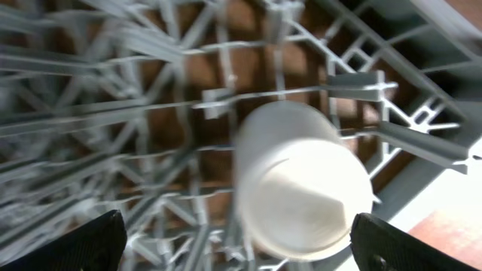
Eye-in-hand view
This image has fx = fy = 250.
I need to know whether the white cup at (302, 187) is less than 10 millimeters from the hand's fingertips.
No
